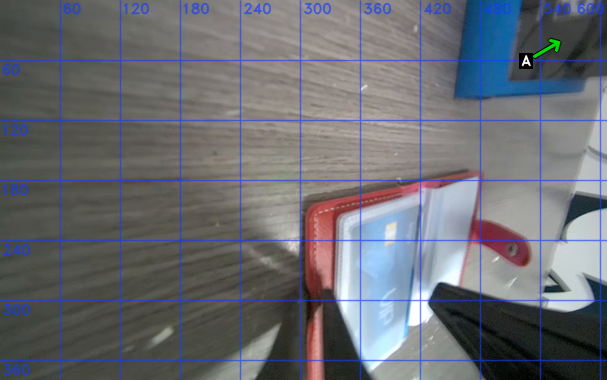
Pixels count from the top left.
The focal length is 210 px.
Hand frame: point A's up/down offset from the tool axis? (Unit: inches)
Up by 3.9 inches
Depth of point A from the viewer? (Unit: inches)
About 4.2 inches
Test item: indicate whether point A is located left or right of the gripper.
Right
